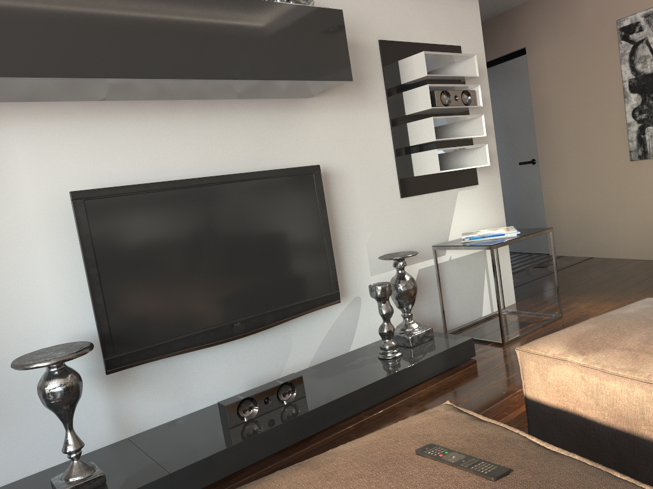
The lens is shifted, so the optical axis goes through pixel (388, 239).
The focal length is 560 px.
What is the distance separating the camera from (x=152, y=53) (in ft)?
6.51

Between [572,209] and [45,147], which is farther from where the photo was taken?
[572,209]

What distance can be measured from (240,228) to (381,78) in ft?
4.22

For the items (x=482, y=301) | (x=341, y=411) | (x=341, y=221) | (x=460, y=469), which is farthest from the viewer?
(x=482, y=301)

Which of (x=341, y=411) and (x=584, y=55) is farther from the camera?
(x=584, y=55)

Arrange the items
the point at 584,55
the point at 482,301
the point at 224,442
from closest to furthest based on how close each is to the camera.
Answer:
the point at 224,442, the point at 482,301, the point at 584,55

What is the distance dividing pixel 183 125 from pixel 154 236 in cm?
53

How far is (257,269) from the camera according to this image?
2.51 m

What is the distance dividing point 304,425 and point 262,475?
280 mm

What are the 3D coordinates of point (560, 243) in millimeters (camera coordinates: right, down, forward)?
(1718, 46, 5581)

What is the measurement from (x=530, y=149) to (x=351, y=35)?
10.4 ft

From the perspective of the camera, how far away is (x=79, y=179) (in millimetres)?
2169

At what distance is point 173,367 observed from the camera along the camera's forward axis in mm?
2391

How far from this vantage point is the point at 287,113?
109 inches

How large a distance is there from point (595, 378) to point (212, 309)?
5.08ft

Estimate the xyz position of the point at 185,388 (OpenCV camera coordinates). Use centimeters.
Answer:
(-88, 65, 242)

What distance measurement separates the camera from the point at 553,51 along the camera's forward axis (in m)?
5.25

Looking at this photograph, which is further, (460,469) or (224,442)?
(224,442)

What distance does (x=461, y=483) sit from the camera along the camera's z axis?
3.29 ft

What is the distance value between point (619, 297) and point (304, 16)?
2.67 meters

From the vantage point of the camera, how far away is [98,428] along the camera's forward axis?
7.21 feet

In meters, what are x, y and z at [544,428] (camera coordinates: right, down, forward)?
(0.50, 0.60, 1.77)

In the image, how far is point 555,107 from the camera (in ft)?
17.5
